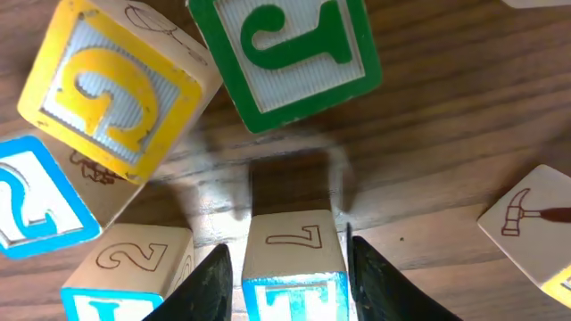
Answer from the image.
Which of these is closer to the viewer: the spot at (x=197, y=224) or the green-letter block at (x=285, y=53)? green-letter block at (x=285, y=53)
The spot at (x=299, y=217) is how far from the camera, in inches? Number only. 4.0
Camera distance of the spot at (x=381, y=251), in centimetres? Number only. 11.1
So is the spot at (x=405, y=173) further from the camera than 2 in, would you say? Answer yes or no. yes
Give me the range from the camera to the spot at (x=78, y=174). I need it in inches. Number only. 2.8
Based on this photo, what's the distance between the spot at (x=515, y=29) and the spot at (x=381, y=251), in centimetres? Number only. 8.3
